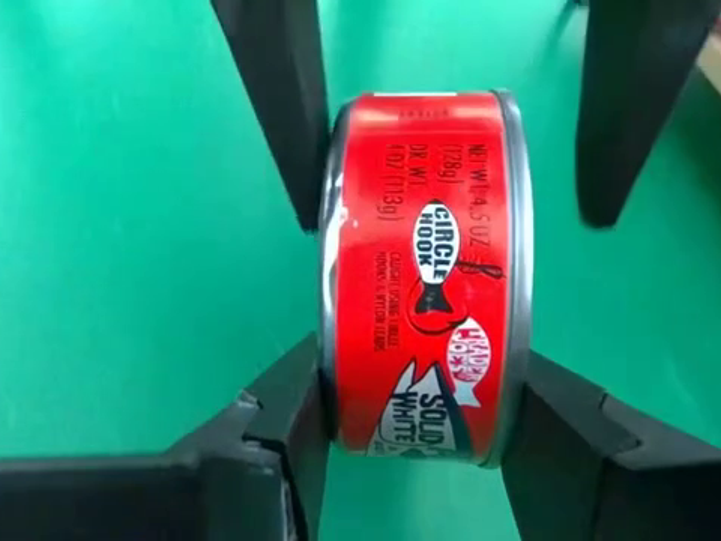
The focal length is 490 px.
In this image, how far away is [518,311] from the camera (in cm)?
7.7

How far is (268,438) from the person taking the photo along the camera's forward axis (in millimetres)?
61

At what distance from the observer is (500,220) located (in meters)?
0.08

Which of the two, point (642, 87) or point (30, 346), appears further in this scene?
point (30, 346)

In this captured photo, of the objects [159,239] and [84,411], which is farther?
[159,239]

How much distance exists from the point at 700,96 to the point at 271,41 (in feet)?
1.00

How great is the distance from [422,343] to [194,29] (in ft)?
0.84

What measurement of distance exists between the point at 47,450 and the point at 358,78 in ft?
0.70

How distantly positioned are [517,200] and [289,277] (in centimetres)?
12.5

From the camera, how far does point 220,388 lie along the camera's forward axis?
0.545 ft

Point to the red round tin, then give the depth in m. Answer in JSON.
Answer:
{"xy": [418, 271], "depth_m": 0.079}

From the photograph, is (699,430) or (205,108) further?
(205,108)

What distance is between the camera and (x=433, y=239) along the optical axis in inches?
3.10

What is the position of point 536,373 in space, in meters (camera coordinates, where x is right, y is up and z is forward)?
(0.030, -0.017, 0.082)

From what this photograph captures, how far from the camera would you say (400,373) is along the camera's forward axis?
8.1 centimetres

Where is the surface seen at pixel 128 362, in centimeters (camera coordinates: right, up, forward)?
(-8.0, -3.2, 16.7)

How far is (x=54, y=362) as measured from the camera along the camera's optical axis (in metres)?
0.17

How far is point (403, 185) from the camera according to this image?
8.1cm
